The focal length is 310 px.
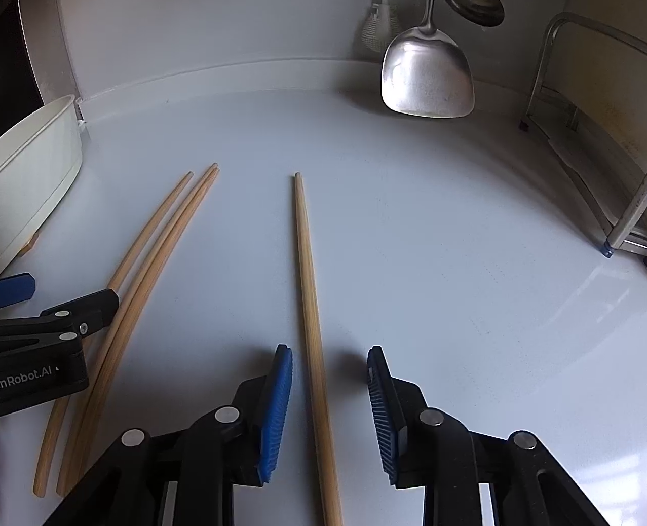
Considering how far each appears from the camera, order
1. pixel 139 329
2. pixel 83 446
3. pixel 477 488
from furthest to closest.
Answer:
1. pixel 139 329
2. pixel 83 446
3. pixel 477 488

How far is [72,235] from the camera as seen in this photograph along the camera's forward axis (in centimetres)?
18.5

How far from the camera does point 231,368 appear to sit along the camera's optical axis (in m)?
0.124

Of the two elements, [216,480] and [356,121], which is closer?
[216,480]

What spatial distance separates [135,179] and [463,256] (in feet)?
0.845

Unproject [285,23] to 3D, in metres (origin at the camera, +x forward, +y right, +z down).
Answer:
(0.288, -0.046, -0.286)

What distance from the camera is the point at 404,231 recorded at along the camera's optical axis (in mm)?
177

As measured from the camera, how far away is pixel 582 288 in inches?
5.86

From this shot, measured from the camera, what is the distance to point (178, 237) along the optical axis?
0.174 metres

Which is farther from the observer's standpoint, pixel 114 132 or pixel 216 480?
pixel 114 132

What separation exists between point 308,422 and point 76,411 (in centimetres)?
11.6

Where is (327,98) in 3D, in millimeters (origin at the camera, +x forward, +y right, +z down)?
(318, 4, -187)

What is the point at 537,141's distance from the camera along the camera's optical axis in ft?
0.925

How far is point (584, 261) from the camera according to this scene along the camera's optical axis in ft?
0.537

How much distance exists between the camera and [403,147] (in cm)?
24.2

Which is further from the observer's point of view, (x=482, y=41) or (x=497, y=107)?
(x=497, y=107)

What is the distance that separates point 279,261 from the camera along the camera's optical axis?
162mm

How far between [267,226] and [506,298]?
0.460 feet

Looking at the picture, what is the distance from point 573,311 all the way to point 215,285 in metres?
0.203

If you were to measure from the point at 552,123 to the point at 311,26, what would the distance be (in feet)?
1.000

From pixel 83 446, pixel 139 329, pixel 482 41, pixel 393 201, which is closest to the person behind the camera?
pixel 83 446

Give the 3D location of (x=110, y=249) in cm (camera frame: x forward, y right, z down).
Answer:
(17.2, -14.2, -1.2)

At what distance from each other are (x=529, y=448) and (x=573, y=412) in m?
0.086
